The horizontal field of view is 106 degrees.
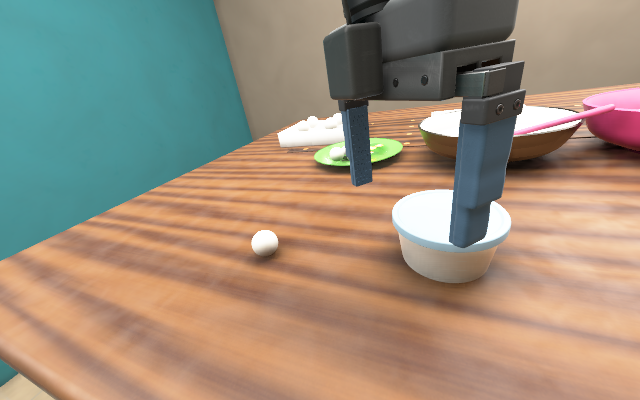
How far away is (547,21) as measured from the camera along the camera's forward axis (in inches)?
52.99

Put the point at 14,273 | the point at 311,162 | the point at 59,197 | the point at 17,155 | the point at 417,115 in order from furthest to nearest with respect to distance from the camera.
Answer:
the point at 59,197 > the point at 17,155 > the point at 417,115 > the point at 311,162 > the point at 14,273

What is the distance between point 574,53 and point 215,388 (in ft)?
7.039

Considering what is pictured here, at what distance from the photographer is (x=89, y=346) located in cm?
23.5

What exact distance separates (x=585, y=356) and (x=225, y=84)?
2433 millimetres

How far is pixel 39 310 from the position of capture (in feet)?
0.963

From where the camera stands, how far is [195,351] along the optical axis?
21.3 centimetres

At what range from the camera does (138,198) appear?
1.995ft

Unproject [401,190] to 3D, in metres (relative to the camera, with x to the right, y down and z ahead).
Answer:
(0.141, -0.016, 0.421)

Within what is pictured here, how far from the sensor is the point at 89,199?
1.271 metres

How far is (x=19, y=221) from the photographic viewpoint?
1054 millimetres

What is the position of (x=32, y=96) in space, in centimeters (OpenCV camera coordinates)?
(-127.2, -45.8, 107.6)

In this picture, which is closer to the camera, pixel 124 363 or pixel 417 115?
pixel 124 363

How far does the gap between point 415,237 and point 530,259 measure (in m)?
0.130

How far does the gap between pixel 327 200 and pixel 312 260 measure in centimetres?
15.6

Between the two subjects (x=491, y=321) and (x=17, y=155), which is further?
(x=17, y=155)

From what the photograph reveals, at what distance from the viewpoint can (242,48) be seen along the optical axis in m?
2.044

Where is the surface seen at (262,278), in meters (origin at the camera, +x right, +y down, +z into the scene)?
(-0.066, 0.091, 0.281)

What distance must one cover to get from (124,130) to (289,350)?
1.720 m

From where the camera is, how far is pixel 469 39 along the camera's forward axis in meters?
0.105

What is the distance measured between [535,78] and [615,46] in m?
0.335

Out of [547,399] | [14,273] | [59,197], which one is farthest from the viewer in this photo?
[59,197]

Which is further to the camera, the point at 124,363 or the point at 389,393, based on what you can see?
the point at 124,363
